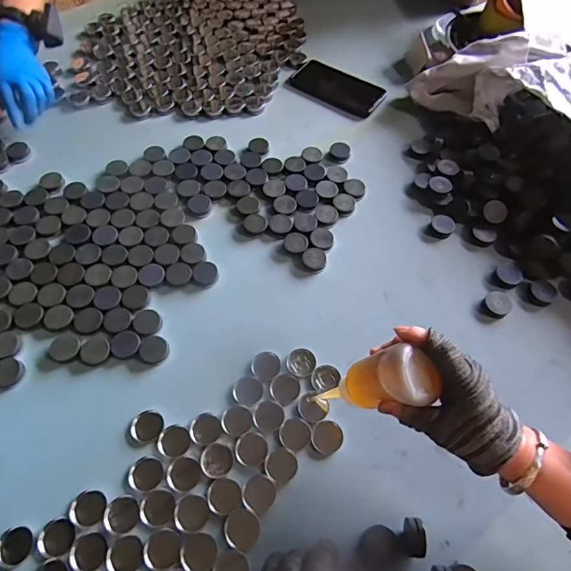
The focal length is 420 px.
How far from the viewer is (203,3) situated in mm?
891

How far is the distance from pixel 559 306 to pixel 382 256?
0.23 meters

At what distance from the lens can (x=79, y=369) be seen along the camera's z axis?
49.0 cm

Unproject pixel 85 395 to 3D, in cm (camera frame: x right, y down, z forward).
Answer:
(-22.4, 12.4, 47.6)

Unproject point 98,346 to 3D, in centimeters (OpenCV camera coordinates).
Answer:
(-22.2, 7.2, 50.1)

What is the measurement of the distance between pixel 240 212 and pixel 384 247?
0.690 ft

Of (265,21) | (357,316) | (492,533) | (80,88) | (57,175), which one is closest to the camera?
(492,533)

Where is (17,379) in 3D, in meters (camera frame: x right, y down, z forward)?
(-0.306, 0.107, 0.484)

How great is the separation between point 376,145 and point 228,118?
0.826 ft

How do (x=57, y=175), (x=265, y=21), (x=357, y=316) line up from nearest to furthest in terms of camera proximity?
(x=357, y=316), (x=57, y=175), (x=265, y=21)

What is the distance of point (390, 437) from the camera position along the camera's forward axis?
18.35 inches

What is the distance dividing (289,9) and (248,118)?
0.35 meters

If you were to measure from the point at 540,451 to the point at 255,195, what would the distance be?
462 millimetres

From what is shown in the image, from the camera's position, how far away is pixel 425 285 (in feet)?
1.85

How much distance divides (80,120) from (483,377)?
0.70 m

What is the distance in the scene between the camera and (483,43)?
676 millimetres

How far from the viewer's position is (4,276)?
0.54 metres

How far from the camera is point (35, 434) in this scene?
0.45 m

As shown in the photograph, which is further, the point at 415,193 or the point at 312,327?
the point at 415,193

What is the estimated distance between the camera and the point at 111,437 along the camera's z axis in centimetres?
45.6

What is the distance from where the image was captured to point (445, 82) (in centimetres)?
70.1

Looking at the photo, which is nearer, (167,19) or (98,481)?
(98,481)

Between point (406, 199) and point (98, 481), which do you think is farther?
point (406, 199)
